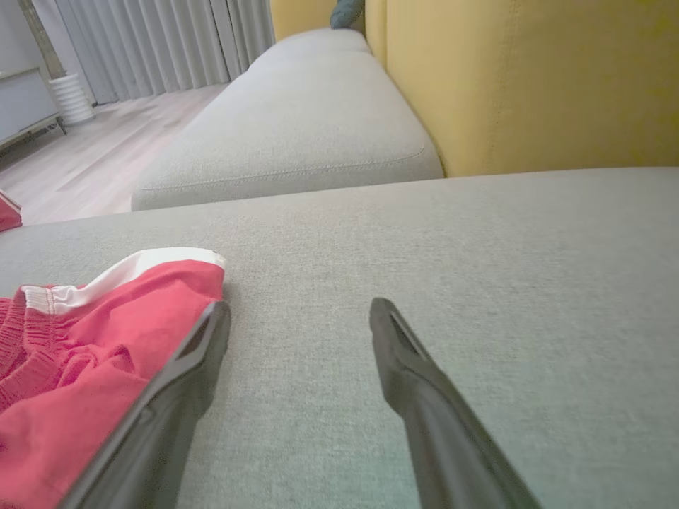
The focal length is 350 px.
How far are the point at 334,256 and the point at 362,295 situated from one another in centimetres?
5.2

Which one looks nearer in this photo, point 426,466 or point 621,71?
point 426,466

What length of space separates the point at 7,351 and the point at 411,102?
0.870 metres

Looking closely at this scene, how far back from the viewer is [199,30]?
322.3cm

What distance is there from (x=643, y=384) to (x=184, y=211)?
418 millimetres

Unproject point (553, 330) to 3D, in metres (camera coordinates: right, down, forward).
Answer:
(0.122, 0.044, 0.212)

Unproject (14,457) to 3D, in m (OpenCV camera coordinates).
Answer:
(-0.143, 0.089, 0.126)

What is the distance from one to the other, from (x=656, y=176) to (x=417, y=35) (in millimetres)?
600

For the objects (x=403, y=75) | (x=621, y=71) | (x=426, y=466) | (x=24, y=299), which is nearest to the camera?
(x=426, y=466)

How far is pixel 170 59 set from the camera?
3.343 meters

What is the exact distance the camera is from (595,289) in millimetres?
237

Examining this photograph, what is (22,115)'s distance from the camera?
2.212 metres

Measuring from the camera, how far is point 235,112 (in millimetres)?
798

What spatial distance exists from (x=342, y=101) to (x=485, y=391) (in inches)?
28.10

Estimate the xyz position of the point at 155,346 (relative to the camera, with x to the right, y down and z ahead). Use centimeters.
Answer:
(-9.4, 4.7, 16.5)

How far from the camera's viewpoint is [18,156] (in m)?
2.260

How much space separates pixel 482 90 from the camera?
49.8cm

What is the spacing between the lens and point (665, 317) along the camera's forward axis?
8.51 inches

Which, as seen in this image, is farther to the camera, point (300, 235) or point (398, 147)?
point (398, 147)

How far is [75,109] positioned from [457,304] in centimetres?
370.3

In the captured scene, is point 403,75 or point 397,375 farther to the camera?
point 403,75

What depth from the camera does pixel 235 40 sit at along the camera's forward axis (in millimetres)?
3302

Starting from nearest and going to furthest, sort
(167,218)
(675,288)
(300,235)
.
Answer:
1. (675,288)
2. (300,235)
3. (167,218)
